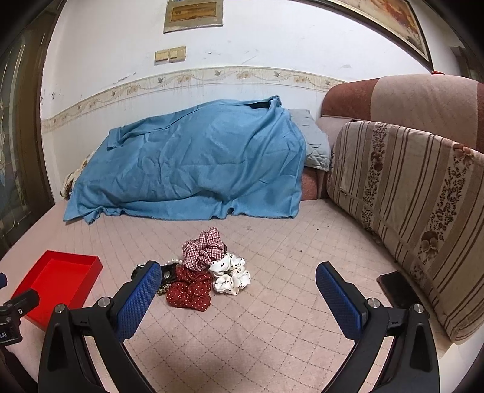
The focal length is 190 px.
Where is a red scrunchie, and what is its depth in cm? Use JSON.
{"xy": [189, 290], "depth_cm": 30.8}
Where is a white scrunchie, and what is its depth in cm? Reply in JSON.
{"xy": [231, 274], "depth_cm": 34.5}
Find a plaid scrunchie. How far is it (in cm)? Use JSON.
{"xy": [203, 248], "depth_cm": 35.4}
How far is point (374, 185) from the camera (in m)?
0.42
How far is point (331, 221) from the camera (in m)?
0.54
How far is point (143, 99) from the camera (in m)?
0.75
